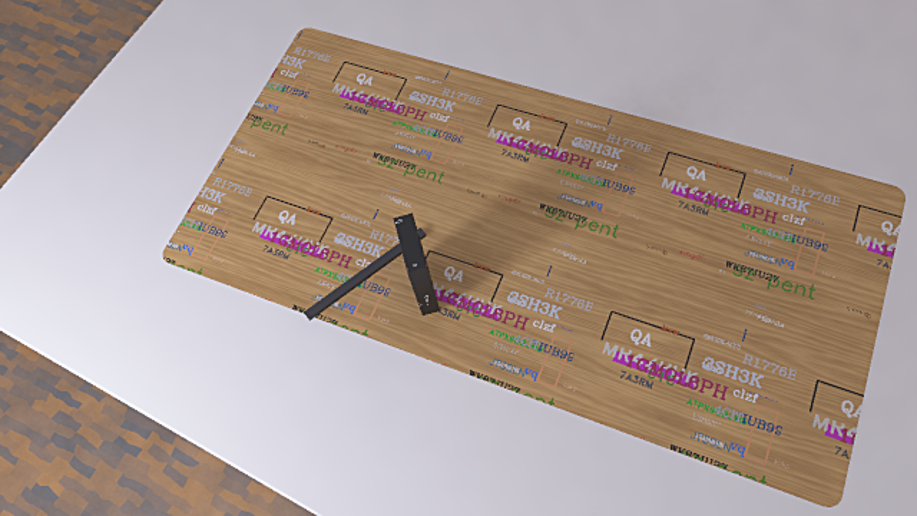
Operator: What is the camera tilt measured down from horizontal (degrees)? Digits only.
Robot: 63
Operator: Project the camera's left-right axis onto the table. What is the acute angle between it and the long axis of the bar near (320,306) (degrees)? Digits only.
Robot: 38
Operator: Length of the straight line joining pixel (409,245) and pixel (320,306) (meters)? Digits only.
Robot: 0.14
